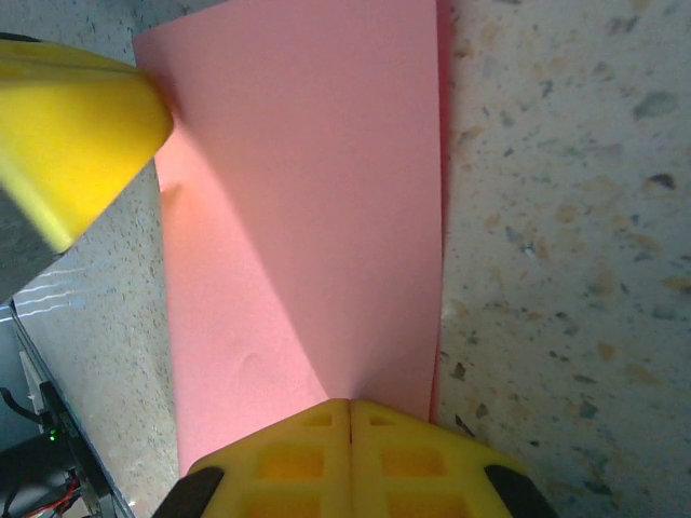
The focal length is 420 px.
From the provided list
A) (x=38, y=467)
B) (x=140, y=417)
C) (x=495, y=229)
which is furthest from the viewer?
(x=38, y=467)

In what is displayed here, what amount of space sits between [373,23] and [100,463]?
1.353 feet

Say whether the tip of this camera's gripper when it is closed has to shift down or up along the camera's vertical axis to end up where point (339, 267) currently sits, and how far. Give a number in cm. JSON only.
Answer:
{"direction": "up", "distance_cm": 3.4}

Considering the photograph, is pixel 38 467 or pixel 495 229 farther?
pixel 38 467

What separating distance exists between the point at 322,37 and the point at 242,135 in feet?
0.103

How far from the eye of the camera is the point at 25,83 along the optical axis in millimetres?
76

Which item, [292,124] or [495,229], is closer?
[495,229]

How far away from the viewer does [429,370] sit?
0.076m

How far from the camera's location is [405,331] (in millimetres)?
78

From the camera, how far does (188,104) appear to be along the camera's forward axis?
0.353 feet

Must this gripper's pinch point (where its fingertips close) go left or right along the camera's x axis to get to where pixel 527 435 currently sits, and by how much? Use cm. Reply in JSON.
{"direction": "right", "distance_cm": 2.7}

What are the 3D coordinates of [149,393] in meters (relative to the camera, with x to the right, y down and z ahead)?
(-0.096, 0.063, 0.203)

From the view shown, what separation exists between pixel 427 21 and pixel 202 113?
0.065 m

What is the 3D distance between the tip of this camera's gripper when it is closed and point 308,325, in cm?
2.3

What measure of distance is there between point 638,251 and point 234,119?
8.3 cm

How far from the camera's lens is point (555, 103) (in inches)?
2.05

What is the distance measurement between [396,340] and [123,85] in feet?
0.259

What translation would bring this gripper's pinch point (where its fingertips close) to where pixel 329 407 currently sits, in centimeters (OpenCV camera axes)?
(-0.5, -0.6, -0.9)

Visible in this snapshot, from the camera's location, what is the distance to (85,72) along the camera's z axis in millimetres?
87

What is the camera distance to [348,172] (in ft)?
0.255

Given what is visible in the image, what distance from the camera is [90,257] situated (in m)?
0.226

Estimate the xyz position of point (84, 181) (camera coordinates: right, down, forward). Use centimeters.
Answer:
(-5.5, -1.7, 8.8)

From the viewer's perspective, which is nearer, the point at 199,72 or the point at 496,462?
the point at 496,462

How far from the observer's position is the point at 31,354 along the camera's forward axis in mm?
530

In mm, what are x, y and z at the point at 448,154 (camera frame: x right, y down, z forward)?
(15, -16, 64)

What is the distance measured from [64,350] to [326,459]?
37.8 centimetres

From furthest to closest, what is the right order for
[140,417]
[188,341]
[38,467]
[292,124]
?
[38,467], [140,417], [188,341], [292,124]
